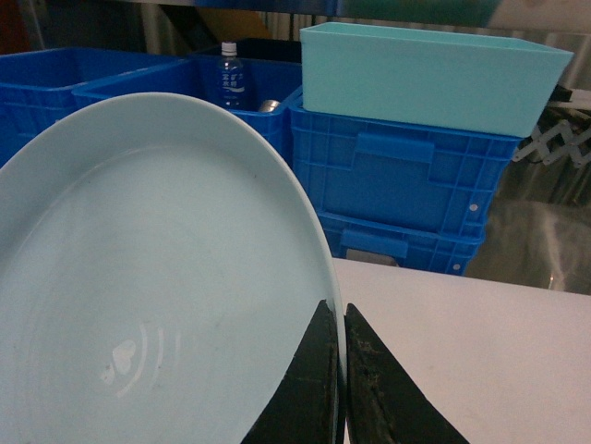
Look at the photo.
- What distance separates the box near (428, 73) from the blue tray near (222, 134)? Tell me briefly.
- Roughly 410 mm.
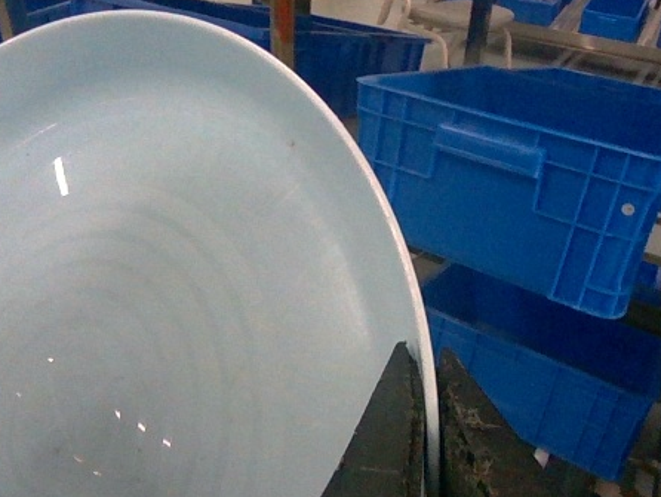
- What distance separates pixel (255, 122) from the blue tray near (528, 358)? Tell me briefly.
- Roughly 896 mm.
